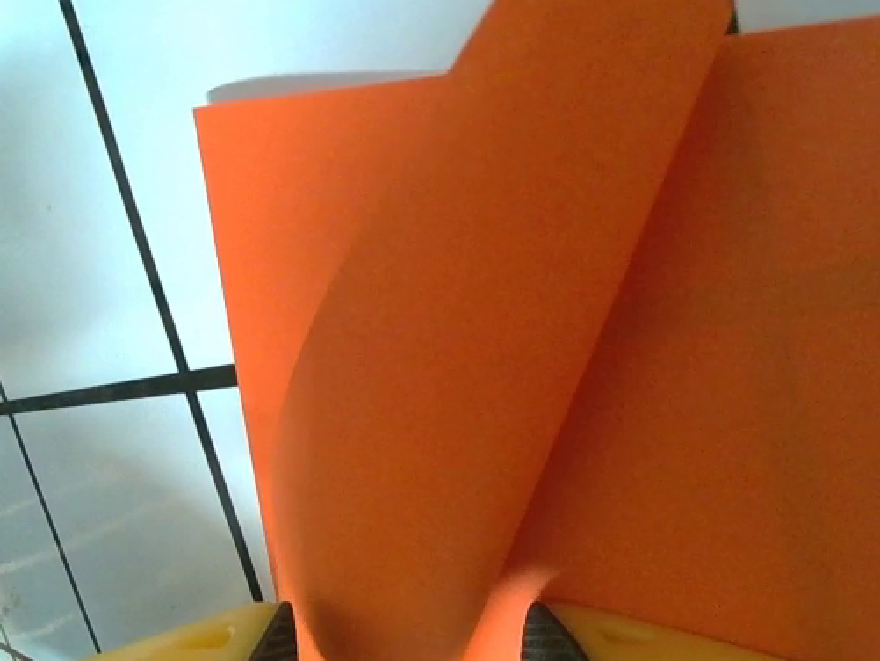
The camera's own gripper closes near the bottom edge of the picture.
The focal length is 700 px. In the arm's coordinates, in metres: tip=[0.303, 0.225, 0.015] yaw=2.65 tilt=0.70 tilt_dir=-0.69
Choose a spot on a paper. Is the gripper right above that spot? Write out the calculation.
Paper: at (650, 408)
Where the gripper would land: (418, 634)
Error right in the image ≈ 0.025 m
Error up in the image ≈ 0.036 m
Image right, in the arm's axes = (cos(yaw), sin(yaw)) = (cos(2.65), sin(2.65)) = (-0.882, 0.472)
Image up, in the arm's axes = (-sin(yaw), cos(yaw)) = (-0.472, -0.882)
Move = error right × image right + error up × image up = 0.025 × (-0.882, 0.472) + 0.036 × (-0.472, -0.882) = (-0.039, -0.020) m
Goal = tip + move = (0.303, 0.225) + (-0.039, -0.020) = (0.264, 0.205) m
Length of the move = √((-0.039)² + (-0.020)²) = 0.044 m
Lined up (within 0.02 m)? 0.044 ≥ 0.02, so no
